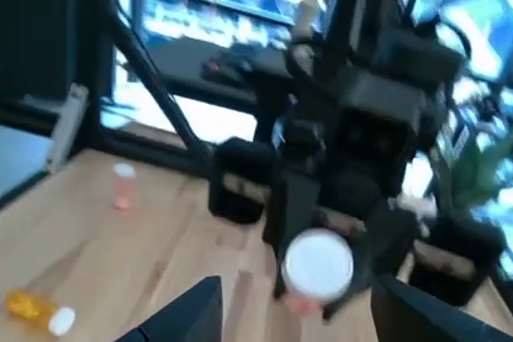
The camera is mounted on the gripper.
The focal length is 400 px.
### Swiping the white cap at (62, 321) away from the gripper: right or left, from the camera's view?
left

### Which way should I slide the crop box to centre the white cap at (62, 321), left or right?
left

